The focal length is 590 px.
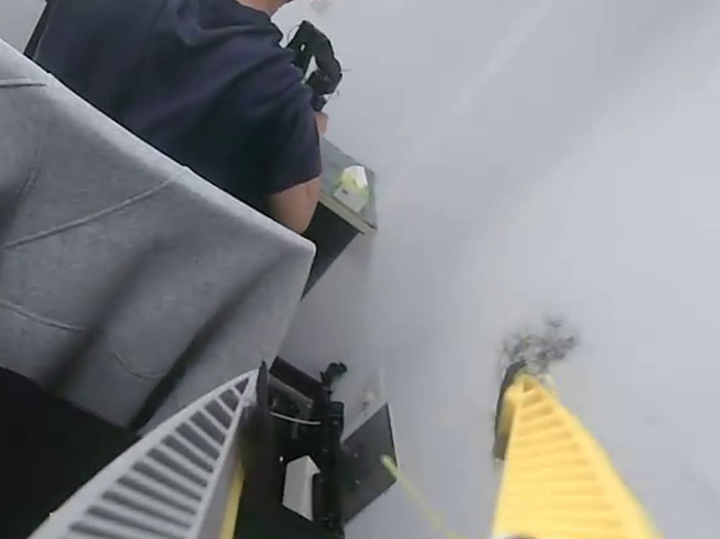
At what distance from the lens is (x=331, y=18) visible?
2.226 meters

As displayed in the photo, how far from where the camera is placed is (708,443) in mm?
859

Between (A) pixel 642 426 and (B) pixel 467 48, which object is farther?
(B) pixel 467 48

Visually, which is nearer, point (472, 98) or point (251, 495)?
point (251, 495)

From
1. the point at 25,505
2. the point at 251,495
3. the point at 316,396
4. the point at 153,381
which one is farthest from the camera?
the point at 316,396

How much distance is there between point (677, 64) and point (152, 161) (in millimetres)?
1370

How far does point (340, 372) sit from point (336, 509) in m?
0.534

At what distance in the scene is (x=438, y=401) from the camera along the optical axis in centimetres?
147.3

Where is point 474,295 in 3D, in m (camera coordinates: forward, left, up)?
(1.615, -0.310, -0.071)

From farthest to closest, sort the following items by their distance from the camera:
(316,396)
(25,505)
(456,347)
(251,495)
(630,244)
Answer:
(316,396) → (456,347) → (630,244) → (251,495) → (25,505)

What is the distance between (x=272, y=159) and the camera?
1066 millimetres

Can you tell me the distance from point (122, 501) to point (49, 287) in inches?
26.76

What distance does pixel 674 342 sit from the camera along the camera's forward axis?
3.322 ft

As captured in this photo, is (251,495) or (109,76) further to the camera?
(109,76)

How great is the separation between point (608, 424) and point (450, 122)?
1603mm

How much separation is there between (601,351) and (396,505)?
58.7 cm

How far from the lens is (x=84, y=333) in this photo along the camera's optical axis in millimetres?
703

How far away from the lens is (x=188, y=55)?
95.6cm

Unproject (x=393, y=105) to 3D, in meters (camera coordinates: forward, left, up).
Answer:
(2.313, -0.131, 0.639)

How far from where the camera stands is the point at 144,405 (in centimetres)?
74.8

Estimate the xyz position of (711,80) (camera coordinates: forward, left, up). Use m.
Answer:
(1.360, -0.777, 0.420)

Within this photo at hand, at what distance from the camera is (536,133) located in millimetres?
1837

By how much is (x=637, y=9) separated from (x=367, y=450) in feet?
4.944
